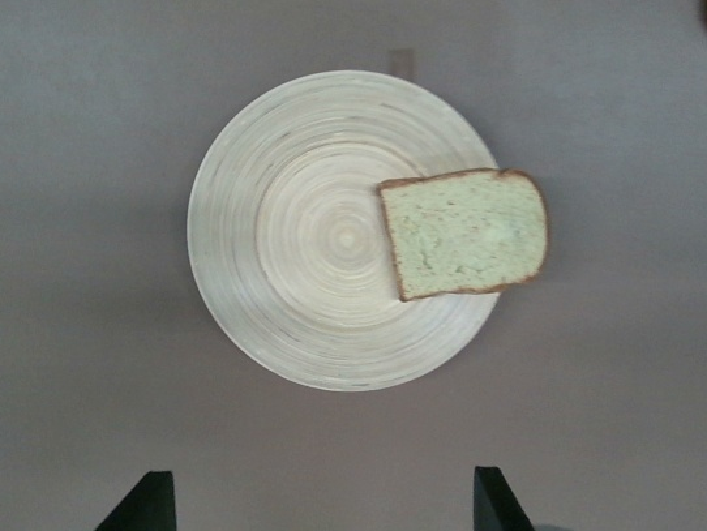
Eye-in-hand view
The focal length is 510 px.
(1) How far away does the surface at (x=141, y=205) sit from the point where this was shot, in centimetres?
Solution: 51.4 cm
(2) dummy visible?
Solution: nope
(3) Any bread in view?
Solution: yep
(4) Find the light-wood plate. Give the pixel, then the depth in centimetres.
Solution: (x=304, y=230), 50.2 cm
